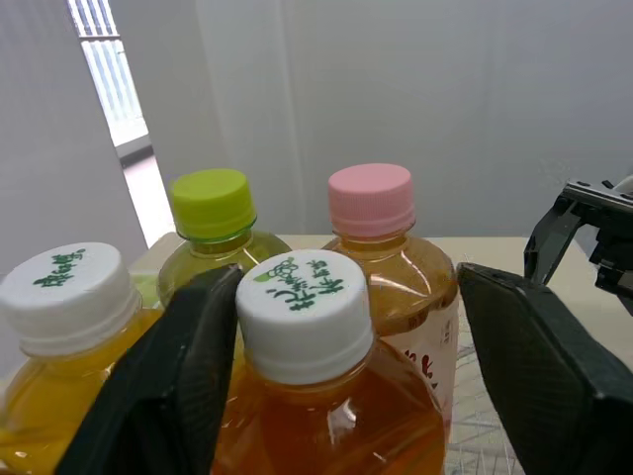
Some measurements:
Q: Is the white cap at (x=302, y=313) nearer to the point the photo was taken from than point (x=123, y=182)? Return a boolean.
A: True
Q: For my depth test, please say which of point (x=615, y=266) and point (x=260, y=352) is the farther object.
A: I'd go with point (x=615, y=266).
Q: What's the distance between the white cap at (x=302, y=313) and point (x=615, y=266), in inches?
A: Roughly 7.8 in.
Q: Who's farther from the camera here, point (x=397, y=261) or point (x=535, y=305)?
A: Point (x=397, y=261) is farther.
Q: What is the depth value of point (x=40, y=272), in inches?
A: 3.9 in, roughly.
